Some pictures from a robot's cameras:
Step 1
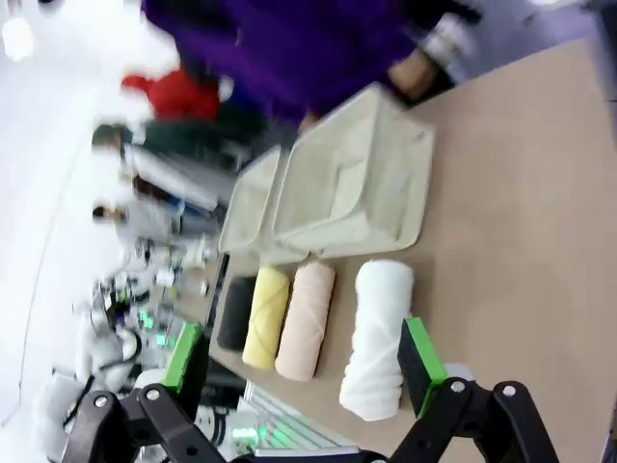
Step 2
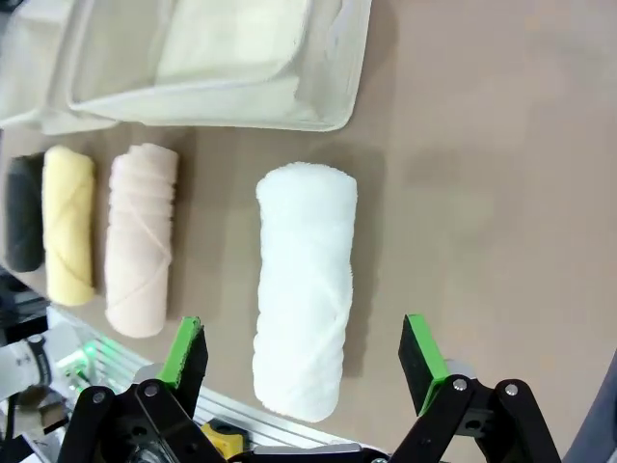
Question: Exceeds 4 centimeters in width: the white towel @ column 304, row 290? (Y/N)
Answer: Y

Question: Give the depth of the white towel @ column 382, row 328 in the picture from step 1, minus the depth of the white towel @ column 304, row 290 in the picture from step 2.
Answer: 17.3 centimeters

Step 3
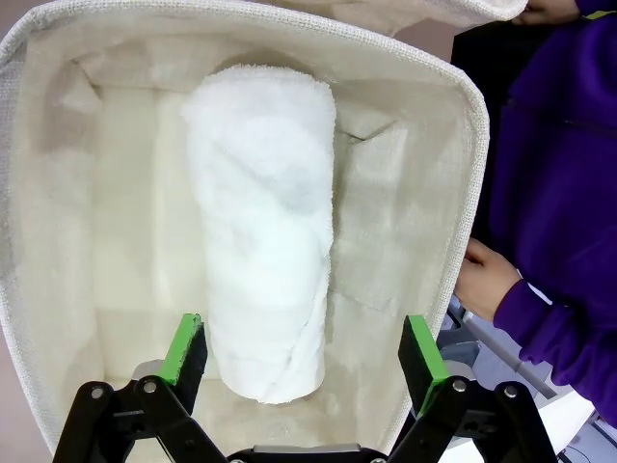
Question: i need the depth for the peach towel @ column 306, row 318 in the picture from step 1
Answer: 61.6 centimeters

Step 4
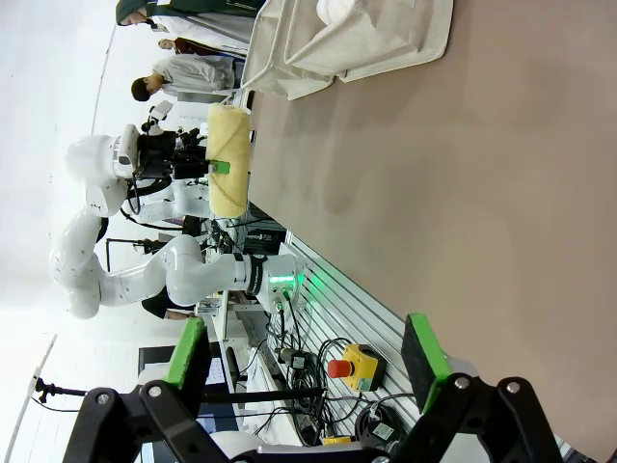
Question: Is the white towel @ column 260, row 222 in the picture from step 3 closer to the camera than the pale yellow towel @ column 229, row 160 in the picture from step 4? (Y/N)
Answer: Y

